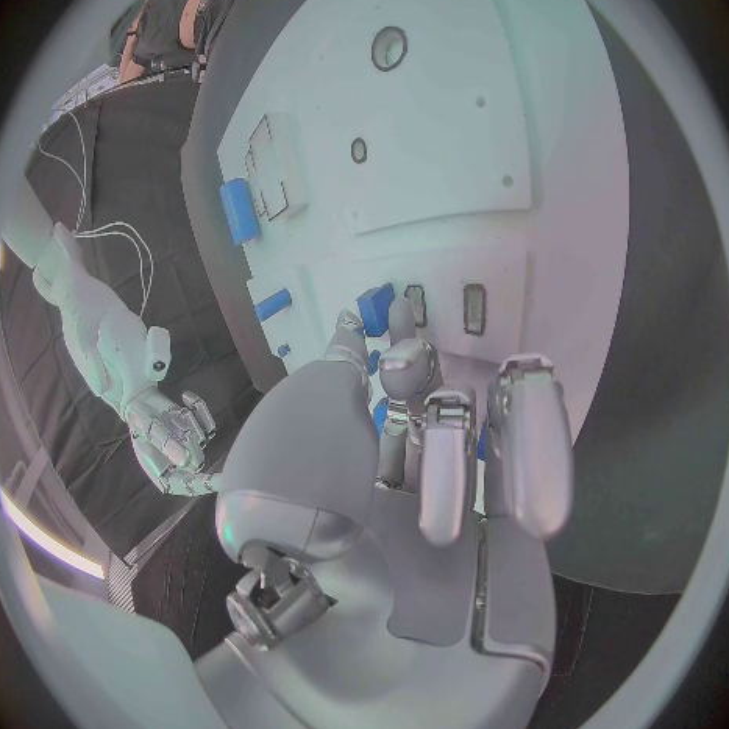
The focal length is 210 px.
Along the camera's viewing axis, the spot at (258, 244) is 23 centimeters out.
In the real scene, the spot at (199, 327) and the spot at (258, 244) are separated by 91 centimeters, point to point.
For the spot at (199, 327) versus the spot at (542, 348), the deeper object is the spot at (199, 327).
